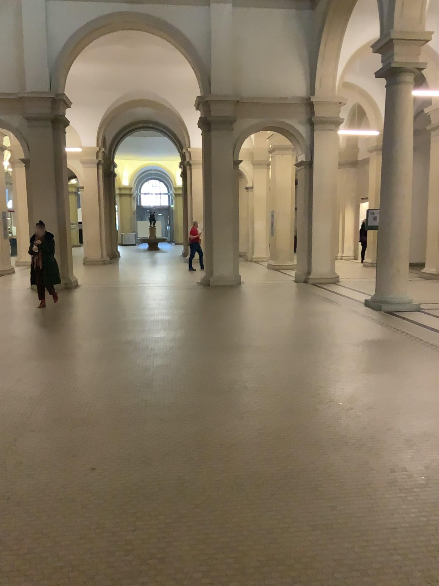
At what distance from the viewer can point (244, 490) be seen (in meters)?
2.86

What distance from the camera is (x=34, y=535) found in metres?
2.46

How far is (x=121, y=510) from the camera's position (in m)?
2.66

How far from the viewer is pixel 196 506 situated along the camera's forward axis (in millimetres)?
2701

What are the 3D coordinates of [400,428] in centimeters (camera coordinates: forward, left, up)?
(370, -138, -108)

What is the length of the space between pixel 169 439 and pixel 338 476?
1216mm

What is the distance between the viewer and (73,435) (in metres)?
3.61

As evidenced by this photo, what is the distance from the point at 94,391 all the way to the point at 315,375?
85.6 inches

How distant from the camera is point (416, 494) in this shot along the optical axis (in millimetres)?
2816

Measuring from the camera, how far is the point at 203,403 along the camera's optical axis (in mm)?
4238

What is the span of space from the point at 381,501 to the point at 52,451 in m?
2.16

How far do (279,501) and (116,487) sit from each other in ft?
3.14

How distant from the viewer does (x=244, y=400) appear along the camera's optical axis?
4.29 meters

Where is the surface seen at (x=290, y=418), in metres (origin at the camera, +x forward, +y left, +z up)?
(3.89, -0.57, -1.06)

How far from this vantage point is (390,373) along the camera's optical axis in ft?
16.2

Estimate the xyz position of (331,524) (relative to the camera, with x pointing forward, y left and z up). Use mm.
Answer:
(2533, -589, -1238)
